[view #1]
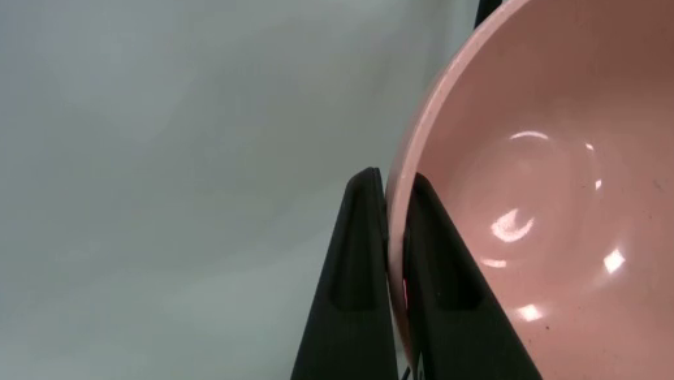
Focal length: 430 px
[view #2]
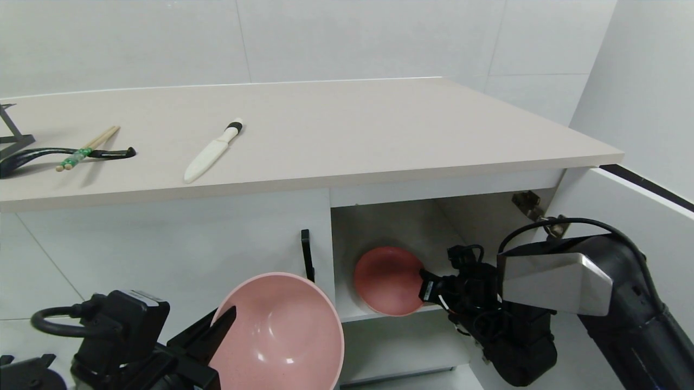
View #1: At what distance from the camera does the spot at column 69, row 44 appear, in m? 0.154
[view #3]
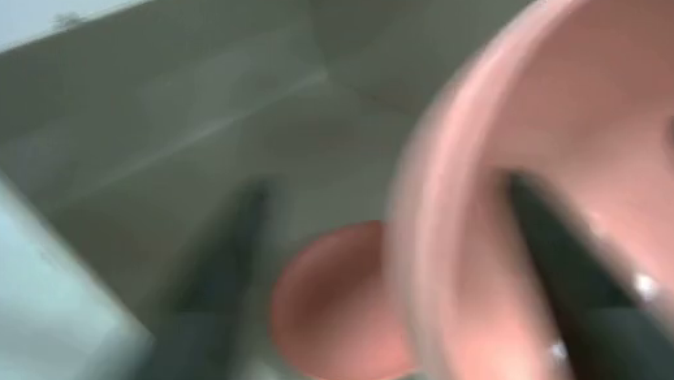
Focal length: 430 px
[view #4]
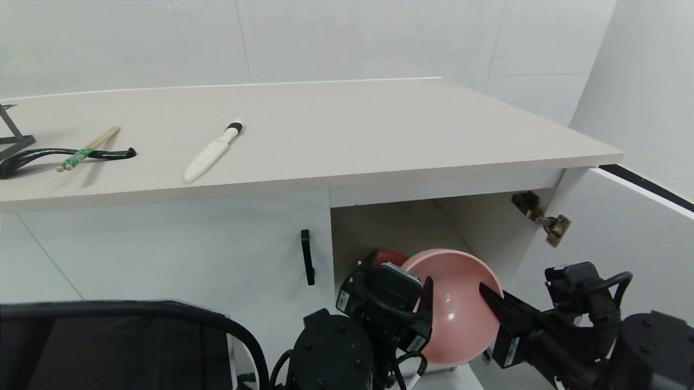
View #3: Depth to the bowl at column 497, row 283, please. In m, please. 0.180
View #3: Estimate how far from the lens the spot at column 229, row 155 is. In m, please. 0.651
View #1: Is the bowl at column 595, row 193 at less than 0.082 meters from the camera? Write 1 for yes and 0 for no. 0
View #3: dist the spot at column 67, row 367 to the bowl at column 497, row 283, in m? 0.182
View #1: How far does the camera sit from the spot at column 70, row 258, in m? 0.222
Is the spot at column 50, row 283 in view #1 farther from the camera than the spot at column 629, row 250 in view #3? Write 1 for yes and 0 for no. 1
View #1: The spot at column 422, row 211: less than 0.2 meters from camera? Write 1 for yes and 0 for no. 1
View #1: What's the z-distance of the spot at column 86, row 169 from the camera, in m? 0.191
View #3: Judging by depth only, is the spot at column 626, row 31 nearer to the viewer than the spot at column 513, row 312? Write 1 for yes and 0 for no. 1
